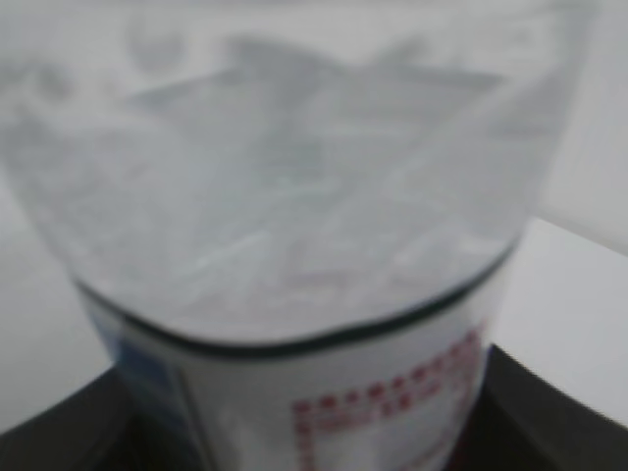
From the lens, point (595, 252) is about 16 in away.
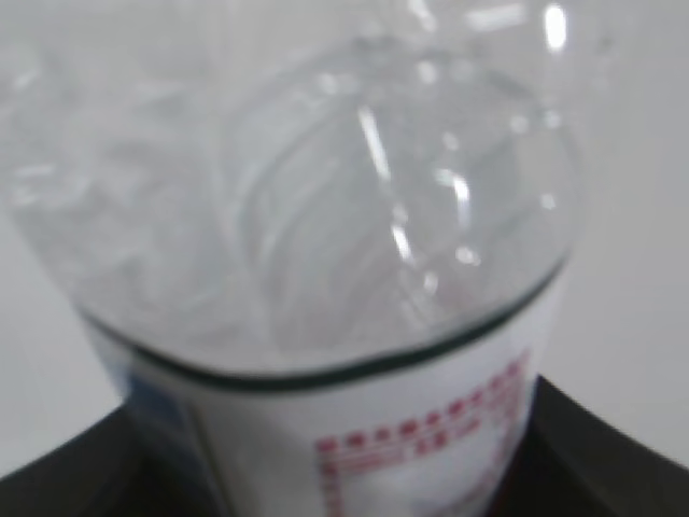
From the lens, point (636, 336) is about 11 in away.
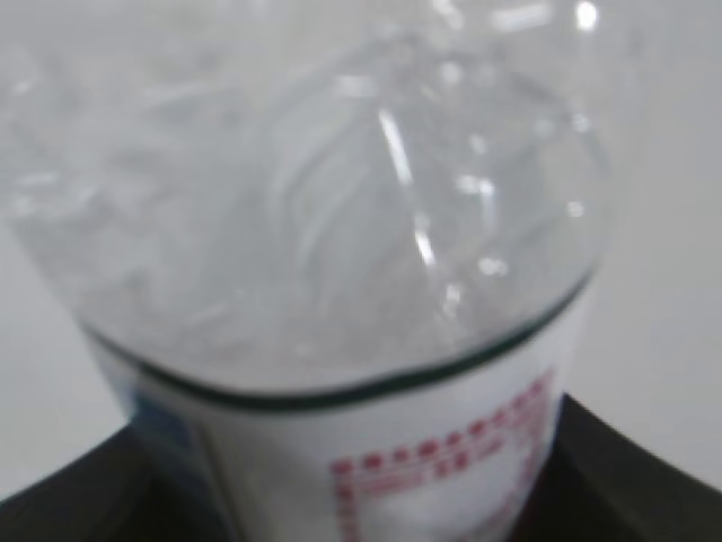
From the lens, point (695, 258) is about 11 in away.
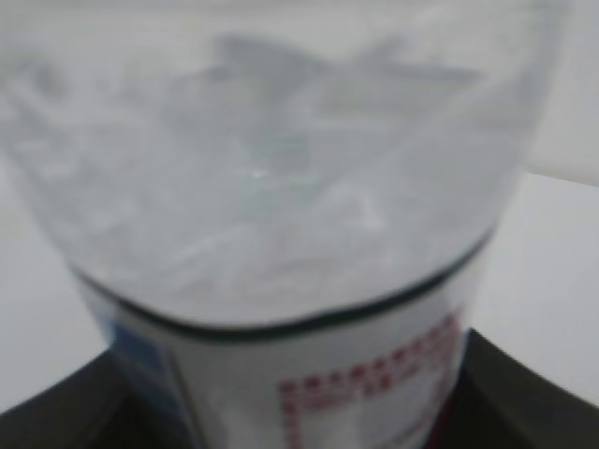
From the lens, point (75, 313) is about 11 in away.
